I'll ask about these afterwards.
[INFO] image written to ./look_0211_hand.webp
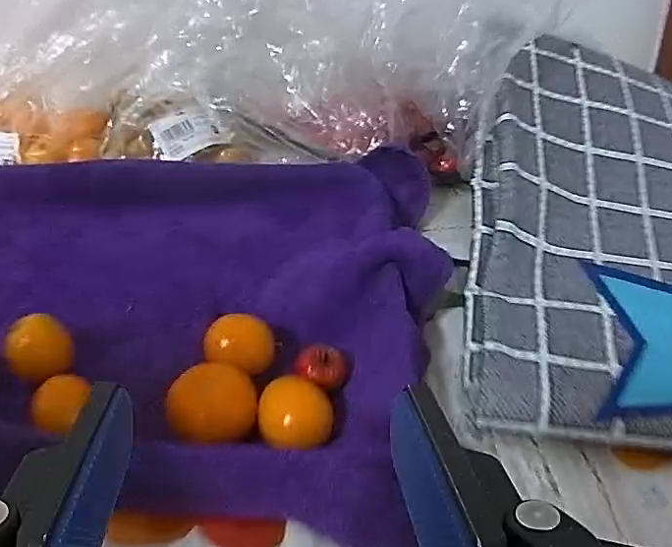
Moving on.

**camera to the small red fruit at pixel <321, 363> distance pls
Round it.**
About 28 cm

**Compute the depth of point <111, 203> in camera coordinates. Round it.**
About 38 cm

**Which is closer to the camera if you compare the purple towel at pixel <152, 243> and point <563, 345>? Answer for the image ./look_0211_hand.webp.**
Point <563, 345>

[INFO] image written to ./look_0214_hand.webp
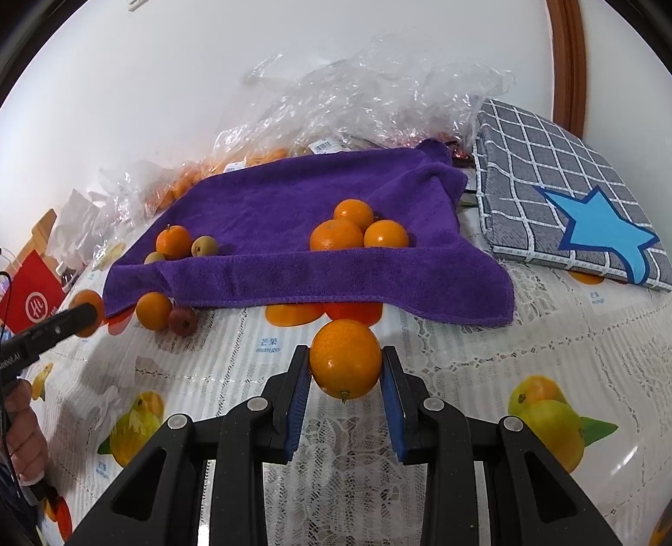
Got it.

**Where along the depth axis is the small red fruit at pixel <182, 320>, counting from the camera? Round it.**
About 18 cm

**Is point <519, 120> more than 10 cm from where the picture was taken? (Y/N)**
Y

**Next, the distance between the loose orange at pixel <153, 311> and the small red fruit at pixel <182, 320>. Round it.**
About 3 cm

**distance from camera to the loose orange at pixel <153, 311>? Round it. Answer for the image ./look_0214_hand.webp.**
About 18 cm

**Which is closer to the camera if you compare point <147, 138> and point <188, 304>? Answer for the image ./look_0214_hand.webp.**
Point <188, 304>

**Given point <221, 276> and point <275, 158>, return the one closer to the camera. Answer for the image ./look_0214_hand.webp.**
Point <221, 276>

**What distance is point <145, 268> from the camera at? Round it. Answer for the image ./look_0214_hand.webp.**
About 21 cm

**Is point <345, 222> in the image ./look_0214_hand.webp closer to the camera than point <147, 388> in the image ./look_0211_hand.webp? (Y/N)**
Y

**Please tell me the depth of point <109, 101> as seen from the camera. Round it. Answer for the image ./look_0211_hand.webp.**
About 44 cm

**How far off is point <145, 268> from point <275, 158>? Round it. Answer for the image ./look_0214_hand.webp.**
About 27 cm

